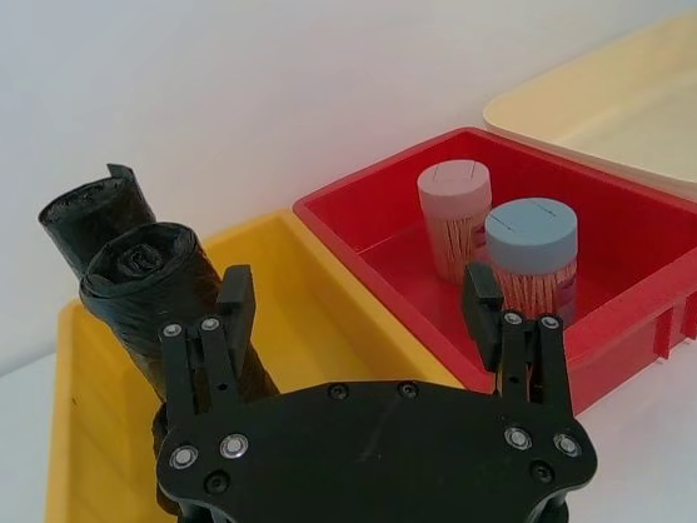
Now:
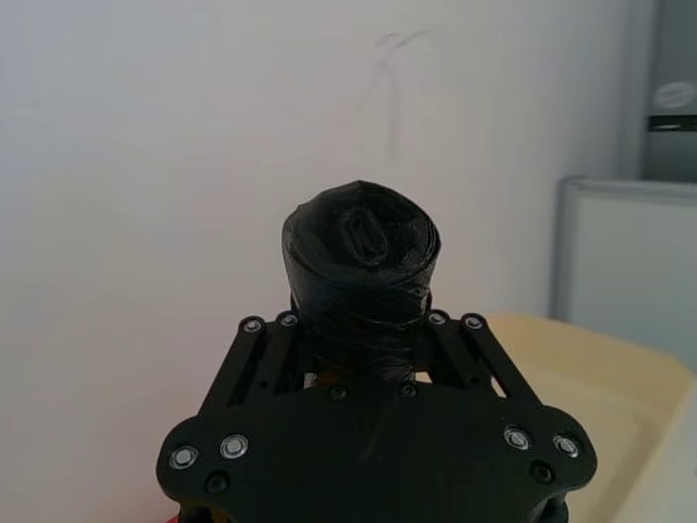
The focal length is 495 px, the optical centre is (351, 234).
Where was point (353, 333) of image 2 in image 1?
moved
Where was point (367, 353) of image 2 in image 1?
moved
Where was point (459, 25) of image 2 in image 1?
out of view
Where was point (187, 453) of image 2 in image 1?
on the gripper
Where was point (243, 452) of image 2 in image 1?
on the gripper
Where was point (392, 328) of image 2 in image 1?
moved
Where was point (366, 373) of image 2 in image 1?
moved
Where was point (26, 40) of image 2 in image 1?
out of view
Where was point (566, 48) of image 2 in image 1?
out of view
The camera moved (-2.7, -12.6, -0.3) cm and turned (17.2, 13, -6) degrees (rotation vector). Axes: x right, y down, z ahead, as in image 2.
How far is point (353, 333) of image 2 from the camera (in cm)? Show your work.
In image 1: it moved, so can't triangulate
Estimated depth ≈ 14.1 cm
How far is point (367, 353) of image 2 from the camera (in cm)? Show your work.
In image 1: it moved, so can't triangulate
Estimated depth ≈ 14.4 cm
